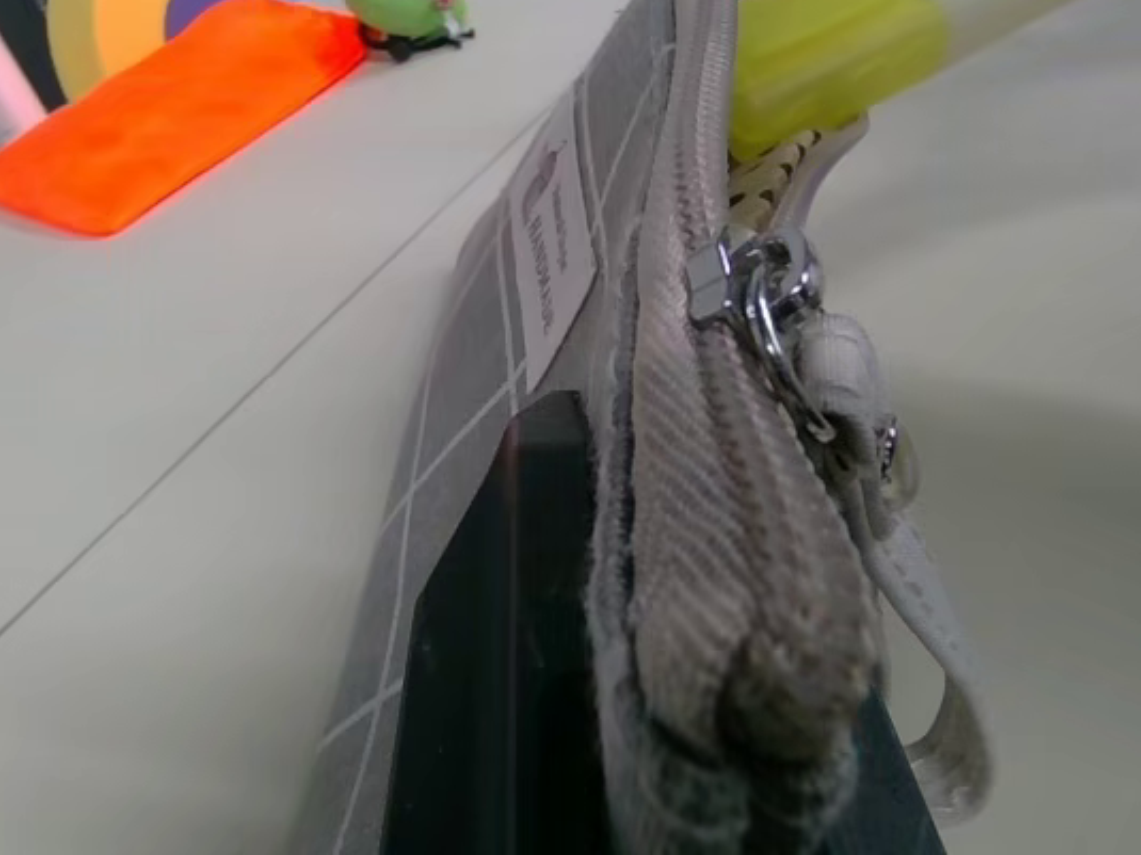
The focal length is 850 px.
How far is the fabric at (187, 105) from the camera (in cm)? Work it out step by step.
Actual span ≈ 19.8 cm
Endpoints: (22, 214), (328, 12)
Span in pixels = sqrt((328 - 22)^2 + (214 - 12)^2) = 367 px
Distance from the camera = focal length * actual span / span in pixels = 850 * 19.8 / 367 = 45.9 cm
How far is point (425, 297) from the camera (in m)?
0.263
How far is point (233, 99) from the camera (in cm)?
43.6
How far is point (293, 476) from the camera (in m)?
0.212
